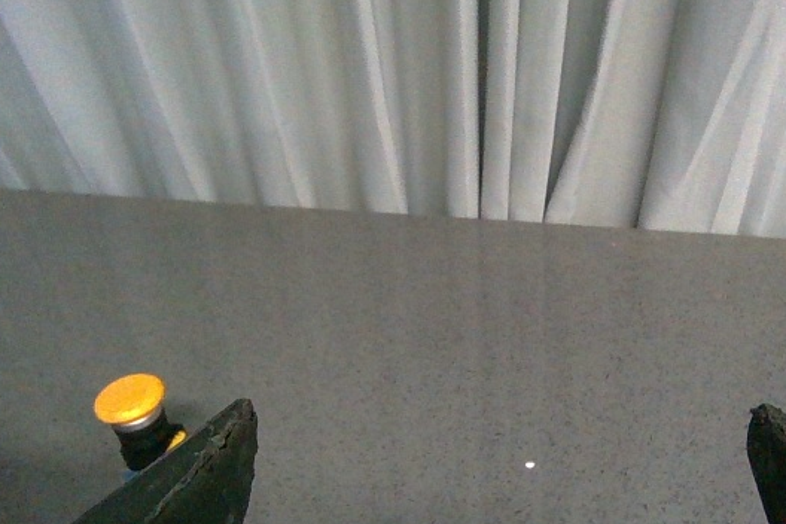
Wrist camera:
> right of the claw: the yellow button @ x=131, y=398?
No.
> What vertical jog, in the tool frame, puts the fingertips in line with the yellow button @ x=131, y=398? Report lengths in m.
0.156 m down.
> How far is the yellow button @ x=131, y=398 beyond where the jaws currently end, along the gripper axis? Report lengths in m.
0.186 m.
